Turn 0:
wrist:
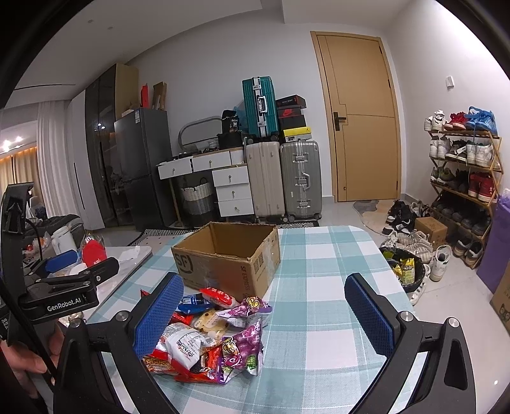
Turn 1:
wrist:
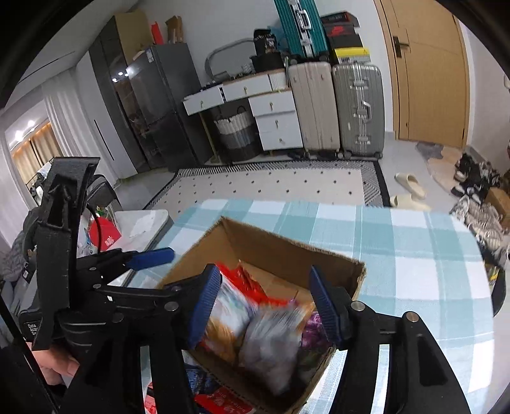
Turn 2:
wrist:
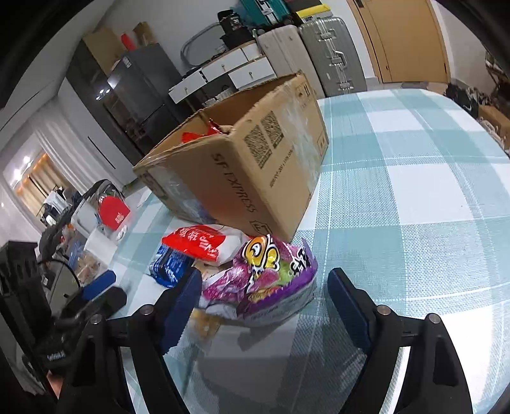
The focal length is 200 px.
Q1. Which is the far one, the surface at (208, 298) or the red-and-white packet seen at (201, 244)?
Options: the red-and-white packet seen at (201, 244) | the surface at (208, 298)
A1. the red-and-white packet seen at (201, 244)

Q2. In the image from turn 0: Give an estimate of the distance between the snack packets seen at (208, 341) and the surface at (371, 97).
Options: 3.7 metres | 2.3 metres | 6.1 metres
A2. 3.7 metres

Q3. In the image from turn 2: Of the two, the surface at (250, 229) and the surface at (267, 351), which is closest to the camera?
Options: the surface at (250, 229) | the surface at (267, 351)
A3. the surface at (267, 351)

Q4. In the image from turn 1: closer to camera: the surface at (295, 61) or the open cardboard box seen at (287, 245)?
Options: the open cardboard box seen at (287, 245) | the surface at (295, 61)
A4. the open cardboard box seen at (287, 245)

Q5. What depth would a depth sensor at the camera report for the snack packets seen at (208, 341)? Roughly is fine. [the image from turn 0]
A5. 0.3 metres

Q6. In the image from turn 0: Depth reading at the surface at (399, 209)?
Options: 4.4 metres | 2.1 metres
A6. 2.1 metres

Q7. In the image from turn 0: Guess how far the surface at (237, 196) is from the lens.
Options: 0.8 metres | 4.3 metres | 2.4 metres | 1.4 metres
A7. 2.4 metres

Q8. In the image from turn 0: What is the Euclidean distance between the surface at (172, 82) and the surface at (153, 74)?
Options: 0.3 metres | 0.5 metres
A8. 0.5 metres

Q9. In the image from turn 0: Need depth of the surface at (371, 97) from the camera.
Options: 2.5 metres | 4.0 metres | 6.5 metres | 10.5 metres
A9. 2.5 metres

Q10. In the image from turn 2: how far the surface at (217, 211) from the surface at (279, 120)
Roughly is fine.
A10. 0.1 metres

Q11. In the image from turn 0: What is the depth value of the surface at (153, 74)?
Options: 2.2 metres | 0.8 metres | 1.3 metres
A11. 2.2 metres

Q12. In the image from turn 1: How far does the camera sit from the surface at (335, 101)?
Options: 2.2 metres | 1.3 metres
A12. 1.3 metres

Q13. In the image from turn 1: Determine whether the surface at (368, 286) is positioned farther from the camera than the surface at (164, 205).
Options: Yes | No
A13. No

